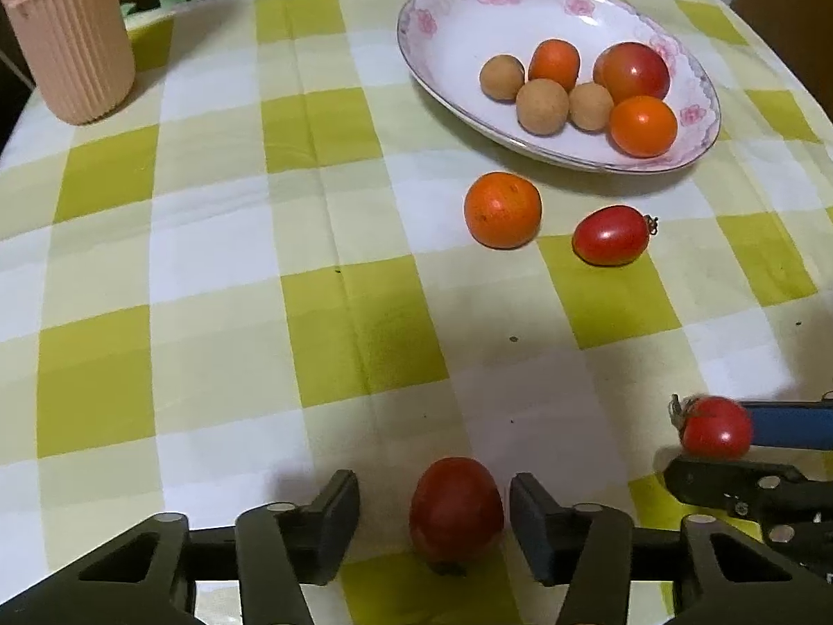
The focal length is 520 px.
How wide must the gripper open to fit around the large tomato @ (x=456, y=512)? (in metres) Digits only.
0.029

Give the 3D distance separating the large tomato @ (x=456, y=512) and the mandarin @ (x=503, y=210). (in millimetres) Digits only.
120

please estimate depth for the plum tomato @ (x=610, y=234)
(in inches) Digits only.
8.2

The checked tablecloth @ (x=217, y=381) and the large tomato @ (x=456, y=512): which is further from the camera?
checked tablecloth

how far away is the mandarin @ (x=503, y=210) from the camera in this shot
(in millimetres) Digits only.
200

